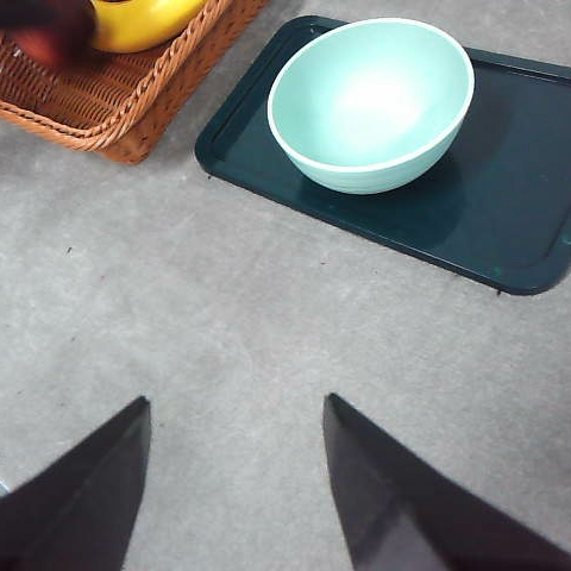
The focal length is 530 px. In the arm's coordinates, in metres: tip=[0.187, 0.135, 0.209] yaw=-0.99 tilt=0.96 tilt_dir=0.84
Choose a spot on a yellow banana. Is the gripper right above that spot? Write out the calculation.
Yellow banana: at (131, 26)
Going straight down, the gripper lands at: (353, 523)
Offset right in the picture ~ -0.134 m
Offset up in the picture ~ 0.372 m
Picture right, in the arm's axes = (cos(yaw), sin(yaw)) = (cos(-0.99), sin(-0.99)) = (0.549, -0.836)
Picture up, in the arm's axes = (-sin(yaw), cos(yaw)) = (0.836, 0.549)
Move = offset right * picture right + offset up * picture up = -0.134 * (0.549, -0.836) + 0.372 * (0.836, 0.549) = (0.237, 0.316) m
Target = tip + move = (0.187, 0.135) + (0.237, 0.316) = (0.424, 0.451) m
Length of the move = sqrt(0.237**2 + 0.316**2) = 0.395 m
Lined up (within 0.02 m)? 0.395 >= 0.02, so no
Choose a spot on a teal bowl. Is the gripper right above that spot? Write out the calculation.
Teal bowl: at (369, 104)
Going straight down, the gripper lands at: (353, 523)
Offset right in the picture ~ 0.042 m
Offset up in the picture ~ 0.264 m
Picture right, in the arm's axes = (cos(yaw), sin(yaw)) = (cos(-0.99), sin(-0.99)) = (0.549, -0.836)
Picture up, in the arm's axes = (-sin(yaw), cos(yaw)) = (0.836, 0.549)
Move = offset right * picture right + offset up * picture up = 0.042 * (0.549, -0.836) + 0.264 * (0.836, 0.549) = (0.244, 0.110) m
Target = tip + move = (0.187, 0.135) + (0.244, 0.110) = (0.431, 0.245) m
Length of the move = sqrt(0.244**2 + 0.110**2) = 0.268 m
Lined up (within 0.02 m)? 0.268 >= 0.02, so no
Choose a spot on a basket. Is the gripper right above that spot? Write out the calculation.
Basket: at (96, 107)
Going straight down, the gripper lands at: (353, 523)
Offset right in the picture ~ -0.183 m
Offset up in the picture ~ 0.334 m
Picture right, in the arm's axes = (cos(yaw), sin(yaw)) = (cos(-0.99), sin(-0.99)) = (0.549, -0.836)
Picture up, in the arm's axes = (-sin(yaw), cos(yaw)) = (0.836, 0.549)
Move = offset right * picture right + offset up * picture up = -0.183 * (0.549, -0.836) + 0.334 * (0.836, 0.549) = (0.179, 0.336) m
Target = tip + move = (0.187, 0.135) + (0.179, 0.336) = (0.366, 0.471) m
Length of the move = sqrt(0.179**2 + 0.336**2) = 0.381 m
Lined up (within 0.02 m)? 0.381 >= 0.02, so no
